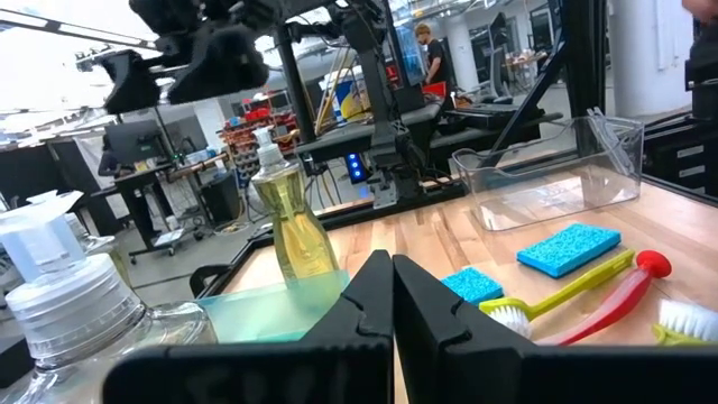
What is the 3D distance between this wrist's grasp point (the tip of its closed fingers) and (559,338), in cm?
26.5

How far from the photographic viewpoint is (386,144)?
71.9 cm

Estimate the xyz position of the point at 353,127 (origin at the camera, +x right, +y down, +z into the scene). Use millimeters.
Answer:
(-27, -250, 1161)

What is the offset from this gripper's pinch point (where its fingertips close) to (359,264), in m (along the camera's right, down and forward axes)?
(-0.014, 0.073, 0.461)

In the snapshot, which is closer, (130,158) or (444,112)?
(444,112)

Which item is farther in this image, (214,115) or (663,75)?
(214,115)

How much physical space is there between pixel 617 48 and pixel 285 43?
12.291ft

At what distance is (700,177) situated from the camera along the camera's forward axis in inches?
26.63

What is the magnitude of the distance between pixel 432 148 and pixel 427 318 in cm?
91.8

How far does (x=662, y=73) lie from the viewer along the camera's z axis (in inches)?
125.91

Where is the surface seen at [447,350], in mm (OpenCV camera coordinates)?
(14, 23, 58)

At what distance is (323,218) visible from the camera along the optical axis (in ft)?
2.62

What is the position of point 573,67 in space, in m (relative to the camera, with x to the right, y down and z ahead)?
(0.376, -0.245, 0.639)

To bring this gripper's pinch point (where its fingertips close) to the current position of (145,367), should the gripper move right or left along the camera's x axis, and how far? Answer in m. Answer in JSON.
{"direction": "left", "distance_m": 0.032}

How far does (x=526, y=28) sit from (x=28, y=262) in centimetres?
531.2

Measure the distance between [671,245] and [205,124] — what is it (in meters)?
5.12

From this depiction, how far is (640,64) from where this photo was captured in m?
3.32

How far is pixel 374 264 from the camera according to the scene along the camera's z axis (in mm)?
95

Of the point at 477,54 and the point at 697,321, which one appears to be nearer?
the point at 697,321

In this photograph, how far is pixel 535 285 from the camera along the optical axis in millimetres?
402

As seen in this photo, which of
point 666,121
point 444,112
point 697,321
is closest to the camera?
point 697,321

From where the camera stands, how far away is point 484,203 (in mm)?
541

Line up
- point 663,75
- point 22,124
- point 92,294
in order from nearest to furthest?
point 92,294 < point 663,75 < point 22,124

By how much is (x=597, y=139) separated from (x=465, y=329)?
0.66 metres

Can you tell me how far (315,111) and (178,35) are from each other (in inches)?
37.81

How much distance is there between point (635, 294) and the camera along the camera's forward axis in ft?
1.07

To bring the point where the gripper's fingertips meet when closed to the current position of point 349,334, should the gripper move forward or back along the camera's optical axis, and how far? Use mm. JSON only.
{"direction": "back", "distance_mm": 49}
